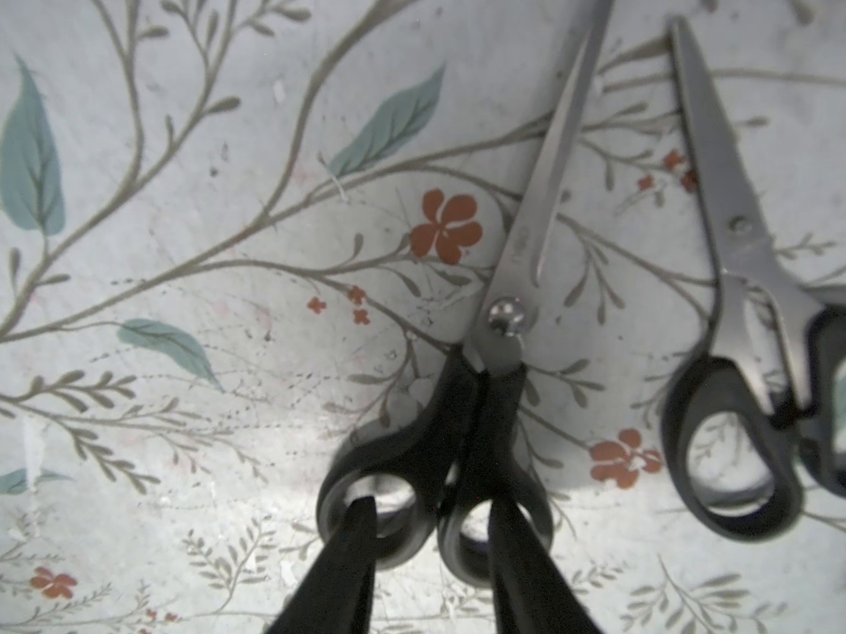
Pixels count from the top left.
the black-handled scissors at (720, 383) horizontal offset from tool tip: right by 6.6 centimeters
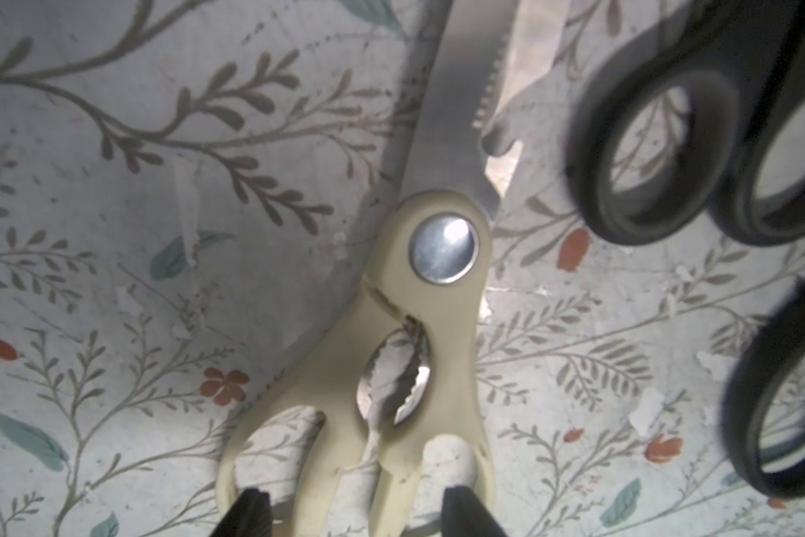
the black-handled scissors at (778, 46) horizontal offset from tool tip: right by 8.4 centimeters
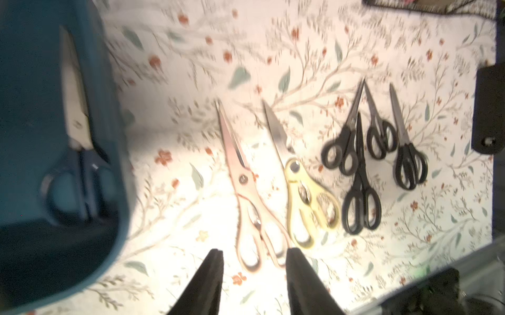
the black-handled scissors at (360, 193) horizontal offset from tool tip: right by 16.7 centimeters
